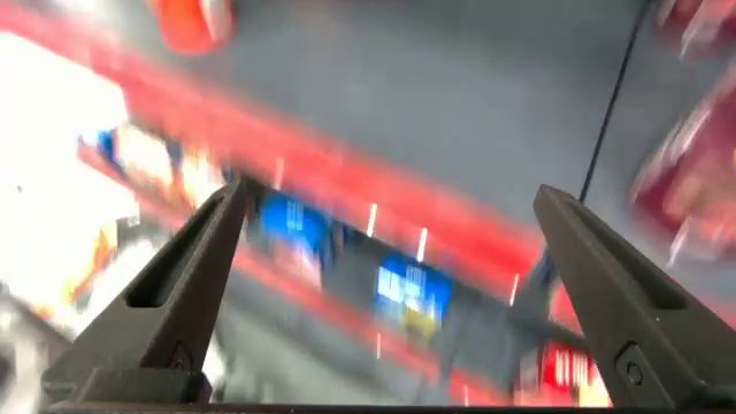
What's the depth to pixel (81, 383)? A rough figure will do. approx. 61 mm
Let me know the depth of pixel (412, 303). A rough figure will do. approx. 473 mm
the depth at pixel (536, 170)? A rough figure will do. approx. 232 mm
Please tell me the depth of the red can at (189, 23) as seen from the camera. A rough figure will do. approx. 295 mm
